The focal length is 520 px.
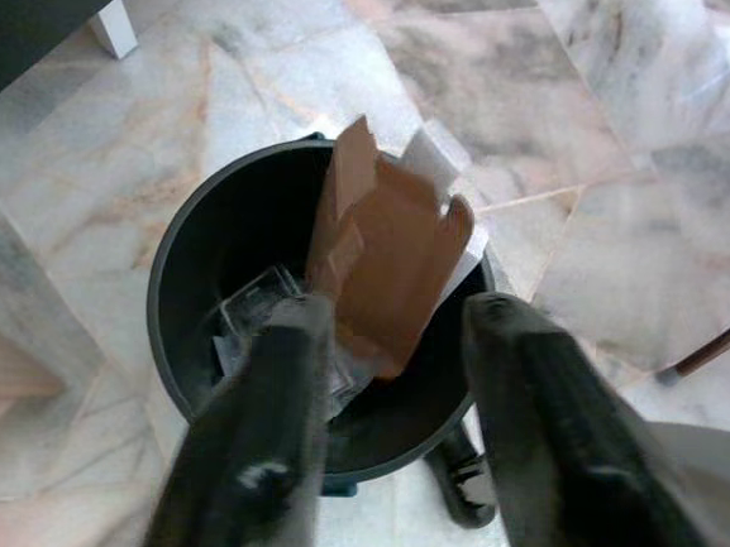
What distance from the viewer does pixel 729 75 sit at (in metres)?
0.964

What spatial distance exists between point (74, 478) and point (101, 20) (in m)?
0.574

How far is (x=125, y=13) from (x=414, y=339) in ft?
1.886

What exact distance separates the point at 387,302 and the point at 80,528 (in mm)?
455

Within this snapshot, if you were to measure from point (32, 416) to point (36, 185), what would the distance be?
0.975ft

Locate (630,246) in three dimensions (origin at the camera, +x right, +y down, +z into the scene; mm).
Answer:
(431, -43, 832)

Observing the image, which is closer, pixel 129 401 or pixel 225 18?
pixel 129 401

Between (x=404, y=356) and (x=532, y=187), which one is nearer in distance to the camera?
(x=404, y=356)

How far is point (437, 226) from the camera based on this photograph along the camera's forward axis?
1.385ft

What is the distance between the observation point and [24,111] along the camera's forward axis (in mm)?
681

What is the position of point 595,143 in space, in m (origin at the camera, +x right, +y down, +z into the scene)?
(0.388, -0.220, 0.863)

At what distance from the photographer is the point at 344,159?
38.7 cm

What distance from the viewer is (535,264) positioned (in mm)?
783

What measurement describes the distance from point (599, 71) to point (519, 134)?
0.216 metres

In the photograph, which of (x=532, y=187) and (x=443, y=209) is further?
(x=532, y=187)

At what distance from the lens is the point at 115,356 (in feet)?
2.092

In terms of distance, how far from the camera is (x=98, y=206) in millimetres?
676

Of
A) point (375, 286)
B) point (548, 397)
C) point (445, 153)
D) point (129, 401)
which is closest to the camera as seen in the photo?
point (548, 397)

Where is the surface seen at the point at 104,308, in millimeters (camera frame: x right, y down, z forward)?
(-334, 45, 649)

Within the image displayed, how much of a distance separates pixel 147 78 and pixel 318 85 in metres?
0.248

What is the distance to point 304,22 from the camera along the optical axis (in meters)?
0.802

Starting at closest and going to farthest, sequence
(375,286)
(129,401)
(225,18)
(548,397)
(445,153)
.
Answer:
(548,397), (445,153), (375,286), (129,401), (225,18)

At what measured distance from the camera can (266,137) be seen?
74.7cm
